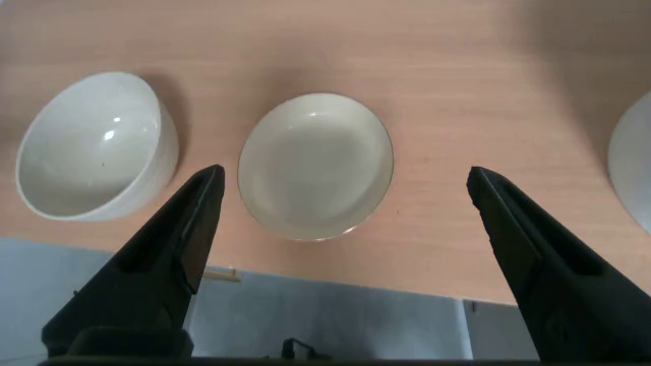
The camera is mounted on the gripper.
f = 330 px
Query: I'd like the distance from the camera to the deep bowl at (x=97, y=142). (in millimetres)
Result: 365
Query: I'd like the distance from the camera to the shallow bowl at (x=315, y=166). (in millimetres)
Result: 329
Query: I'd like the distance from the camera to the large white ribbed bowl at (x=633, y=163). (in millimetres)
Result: 249
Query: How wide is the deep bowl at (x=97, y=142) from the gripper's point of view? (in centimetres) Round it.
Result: 15
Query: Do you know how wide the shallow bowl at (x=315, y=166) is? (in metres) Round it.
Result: 0.15
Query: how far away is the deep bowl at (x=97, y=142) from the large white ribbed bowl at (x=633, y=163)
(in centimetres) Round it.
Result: 50
